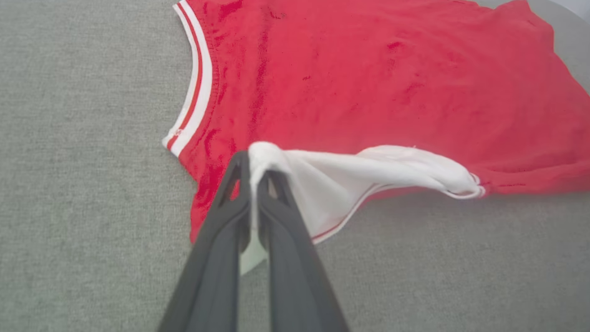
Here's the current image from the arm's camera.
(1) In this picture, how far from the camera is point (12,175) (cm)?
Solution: 16.6 cm
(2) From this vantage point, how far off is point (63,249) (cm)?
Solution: 16.0 cm
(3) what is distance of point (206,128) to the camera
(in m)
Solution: 0.204 m
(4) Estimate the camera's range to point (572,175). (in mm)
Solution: 271 mm
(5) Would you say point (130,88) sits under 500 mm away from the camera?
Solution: Yes
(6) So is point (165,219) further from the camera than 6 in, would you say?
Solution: Yes
